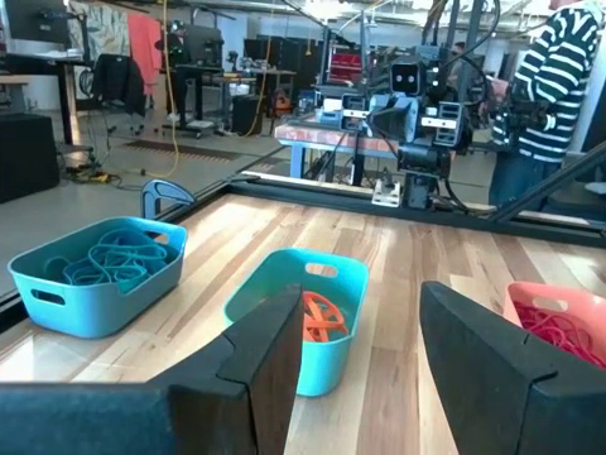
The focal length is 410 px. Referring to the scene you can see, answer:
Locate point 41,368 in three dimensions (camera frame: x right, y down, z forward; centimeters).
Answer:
(-20.7, 11.2, 33.4)

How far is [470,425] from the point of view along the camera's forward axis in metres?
0.076

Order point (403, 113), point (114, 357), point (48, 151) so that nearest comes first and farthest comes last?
point (114, 357) < point (403, 113) < point (48, 151)

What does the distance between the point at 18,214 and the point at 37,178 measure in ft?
1.845

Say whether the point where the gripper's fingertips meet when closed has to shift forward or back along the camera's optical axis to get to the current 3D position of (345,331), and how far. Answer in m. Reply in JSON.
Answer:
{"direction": "forward", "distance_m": 0.261}

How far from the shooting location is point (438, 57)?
0.586 metres

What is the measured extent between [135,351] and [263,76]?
5.074 m

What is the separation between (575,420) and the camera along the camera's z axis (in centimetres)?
4.8

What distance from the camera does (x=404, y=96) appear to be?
57.0 cm

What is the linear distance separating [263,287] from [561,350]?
0.346 meters

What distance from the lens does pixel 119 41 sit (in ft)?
15.438

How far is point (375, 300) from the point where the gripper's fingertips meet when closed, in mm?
371

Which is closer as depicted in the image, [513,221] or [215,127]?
[513,221]

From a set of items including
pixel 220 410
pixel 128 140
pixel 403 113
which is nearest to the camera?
pixel 220 410

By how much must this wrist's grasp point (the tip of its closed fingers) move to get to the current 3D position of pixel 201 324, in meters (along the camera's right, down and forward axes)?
(-0.115, 0.074, 0.294)

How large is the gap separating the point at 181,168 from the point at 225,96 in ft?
4.835

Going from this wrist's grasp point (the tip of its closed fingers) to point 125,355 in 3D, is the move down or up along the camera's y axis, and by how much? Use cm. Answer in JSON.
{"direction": "down", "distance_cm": 8.8}

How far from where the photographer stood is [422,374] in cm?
35.1

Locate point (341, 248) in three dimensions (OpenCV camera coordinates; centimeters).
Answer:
(5.7, 3.1, 60.0)

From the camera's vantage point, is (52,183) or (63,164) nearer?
(52,183)

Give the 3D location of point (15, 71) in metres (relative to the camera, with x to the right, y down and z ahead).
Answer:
(-2.382, -1.297, 3.548)

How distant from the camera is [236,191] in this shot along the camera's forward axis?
0.811m

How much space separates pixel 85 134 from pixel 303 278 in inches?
202.41

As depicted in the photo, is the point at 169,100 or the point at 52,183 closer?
the point at 52,183

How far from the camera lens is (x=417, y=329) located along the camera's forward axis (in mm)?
416

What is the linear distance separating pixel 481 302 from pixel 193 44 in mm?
5135

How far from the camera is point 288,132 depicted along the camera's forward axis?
183.1cm
